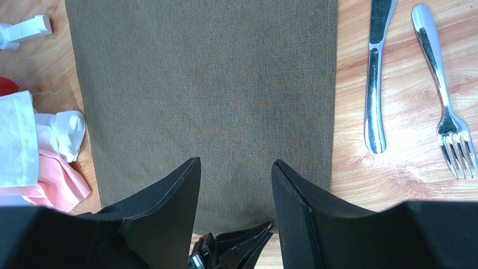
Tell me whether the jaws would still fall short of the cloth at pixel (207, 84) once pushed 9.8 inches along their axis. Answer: No.
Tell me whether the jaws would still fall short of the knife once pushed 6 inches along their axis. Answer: No.
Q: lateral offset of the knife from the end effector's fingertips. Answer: 6 inches to the right.
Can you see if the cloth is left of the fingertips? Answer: Yes.
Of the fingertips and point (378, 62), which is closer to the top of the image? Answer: Point (378, 62).
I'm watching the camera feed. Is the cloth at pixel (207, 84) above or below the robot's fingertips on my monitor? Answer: Above.
